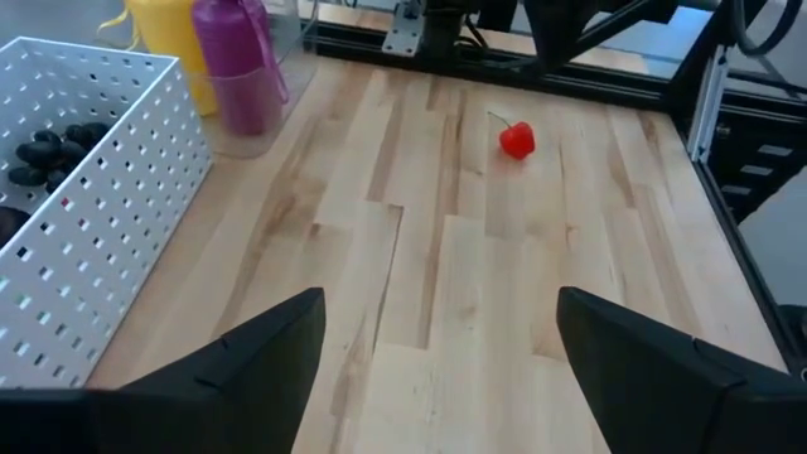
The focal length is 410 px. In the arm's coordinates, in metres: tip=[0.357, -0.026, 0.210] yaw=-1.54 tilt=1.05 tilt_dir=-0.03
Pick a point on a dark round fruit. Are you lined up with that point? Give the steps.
Dark round fruit: at (40, 153)
Where the gripper would land if lowered straight down: below the picture
Gap right in the picture ≈ -0.311 m
Gap up in the picture ≈ 0.219 m
Picture right, in the arm's axes = (cos(yaw), sin(yaw)) = (cos(-1.54), sin(-1.54)) = (0.031, -1.000)
Picture up, in the arm's axes = (-sin(yaw), cos(yaw)) = (1.000, 0.031)
Move = gap right × picture right + gap up × picture up = -0.311 × (0.031, -1.000) + 0.219 × (1.000, 0.031) = (0.209, 0.318) m
Goal = tip + move = (0.357, -0.026) + (0.209, 0.318) = (0.566, 0.292) m
Length of the move = √(0.209² + 0.318²) = 0.381 m
Lined up (within 0.02 m)? 0.381 ≥ 0.02, so no
